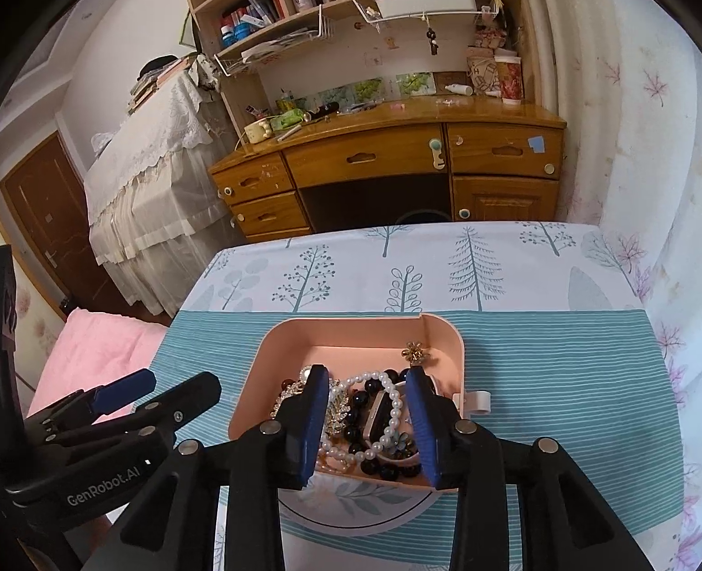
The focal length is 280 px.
> i need the depth for the wooden desk located at <391, 157>
Roughly is fine.
74 cm
> Estimate the camera's range to the small white clip located at <475, 401>. Roughly is fine.
17 cm
> how far away is point <328, 467> from the wooden desk located at <391, 157>
Roughly is fine.
77 cm
> Tell me which of the small gold flower located at <416, 352> and point <494, 154> sits nearer to the lens.
the small gold flower located at <416, 352>
